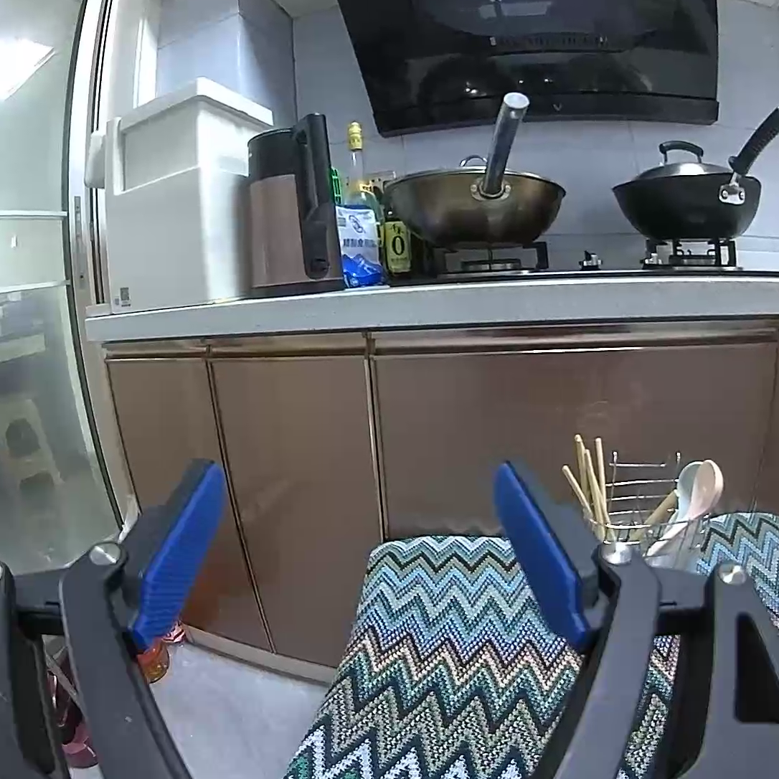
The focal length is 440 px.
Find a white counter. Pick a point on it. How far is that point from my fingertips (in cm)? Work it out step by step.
Where the fingertips would meet: at (360, 460), depth ≈ 13.1 cm
White counter: at (511, 299), depth ≈ 49.0 cm
Forward = object depth - fingertip depth = 49.0 - 13.1 = 35.9 cm
Right of the fingertips ≈ 17.5 cm
Down from the fingertips ≈ -8.8 cm
Total distance = √(forward² + right² + down²) = √(35.9² + 17.5² + (-8.8)²) = 40.9 cm
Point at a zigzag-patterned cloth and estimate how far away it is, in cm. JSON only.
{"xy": [468, 645], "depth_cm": 36.1}
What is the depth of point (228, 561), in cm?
73.1
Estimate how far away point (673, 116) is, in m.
0.773
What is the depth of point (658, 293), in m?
0.430
